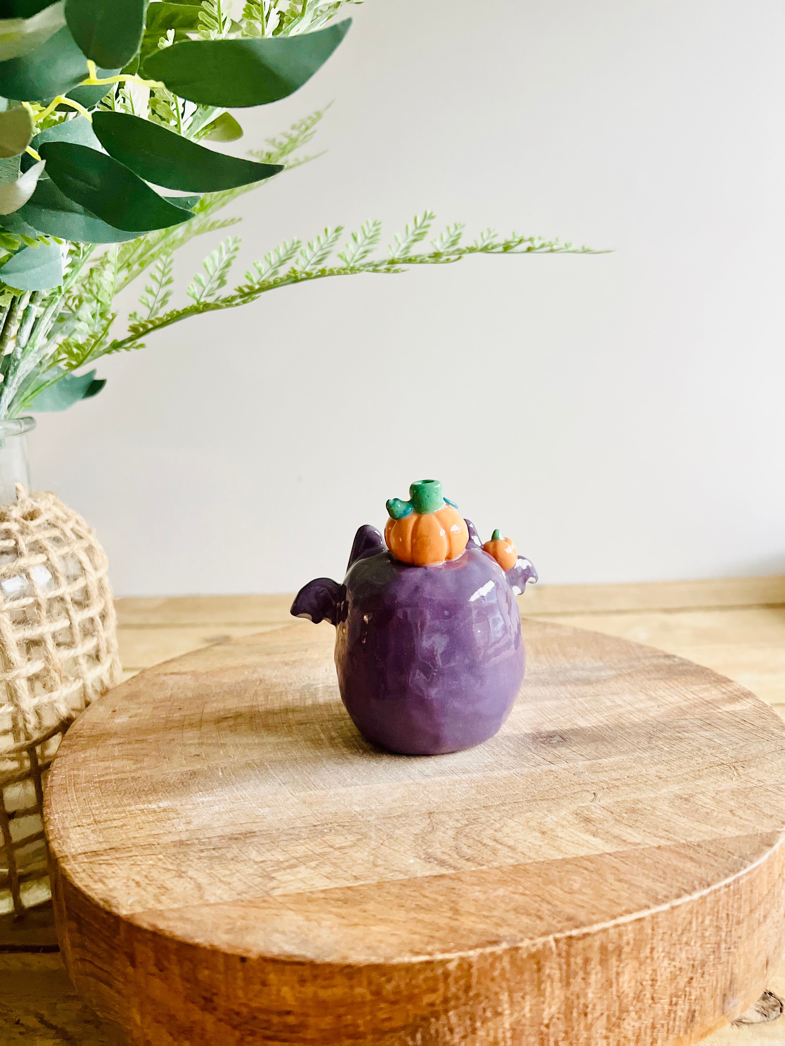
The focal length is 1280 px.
<question>Give me the width of the purple ceramic bat figurine, please. (in meters) Round it.</question>
<answer>I'd put it at 0.07 m.</answer>
<question>Work out how far the purple ceramic bat figurine is from the camera's viewpoint. (in meters) Round it.</question>
<answer>Roughly 0.37 m.</answer>
<question>How far back from the lens is the small orange pumpkin located at 425,526 in meters? Round it.</question>
<answer>0.38 m.</answer>
<question>Is the small orange pumpkin located at 425,526 more than 0.012 m in width?</question>
<answer>yep</answer>
